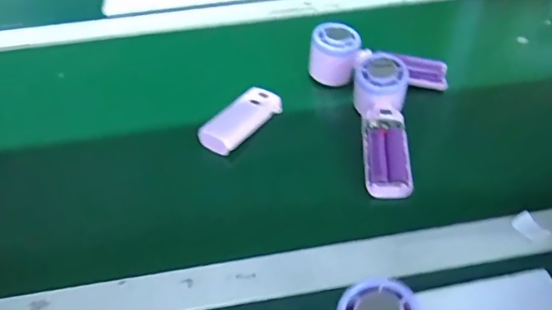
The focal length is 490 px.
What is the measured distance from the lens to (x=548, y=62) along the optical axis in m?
0.819

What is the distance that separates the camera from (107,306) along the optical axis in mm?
407

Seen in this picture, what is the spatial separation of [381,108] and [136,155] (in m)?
0.307

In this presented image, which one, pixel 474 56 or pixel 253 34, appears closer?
pixel 253 34

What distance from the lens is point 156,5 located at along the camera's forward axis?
2.454 feet

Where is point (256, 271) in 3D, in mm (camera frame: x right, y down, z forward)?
(-17, 102, 423)

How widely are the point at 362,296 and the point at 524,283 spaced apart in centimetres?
15.1

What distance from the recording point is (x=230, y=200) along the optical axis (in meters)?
0.616

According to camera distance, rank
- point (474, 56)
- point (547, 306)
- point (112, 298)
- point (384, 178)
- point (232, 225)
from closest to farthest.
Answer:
1. point (547, 306)
2. point (112, 298)
3. point (384, 178)
4. point (232, 225)
5. point (474, 56)

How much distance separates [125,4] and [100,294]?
1.588 ft

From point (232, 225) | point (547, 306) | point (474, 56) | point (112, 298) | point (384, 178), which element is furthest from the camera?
point (474, 56)

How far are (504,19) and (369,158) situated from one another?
17.91 inches

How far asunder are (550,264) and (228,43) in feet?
1.461

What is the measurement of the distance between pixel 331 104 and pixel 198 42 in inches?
7.49

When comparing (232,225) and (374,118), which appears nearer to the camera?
(374,118)

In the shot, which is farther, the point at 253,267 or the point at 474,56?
the point at 474,56

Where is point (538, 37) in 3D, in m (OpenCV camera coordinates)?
(0.439, -0.197, 0.801)

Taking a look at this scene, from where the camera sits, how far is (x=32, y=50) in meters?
0.635

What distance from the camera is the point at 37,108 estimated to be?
24.79 inches

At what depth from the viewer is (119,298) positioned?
411 mm

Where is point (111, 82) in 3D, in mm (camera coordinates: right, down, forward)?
(-214, -95, 644)

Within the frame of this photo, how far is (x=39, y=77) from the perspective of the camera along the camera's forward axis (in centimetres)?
63.5

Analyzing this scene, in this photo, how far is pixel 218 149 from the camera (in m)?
0.519
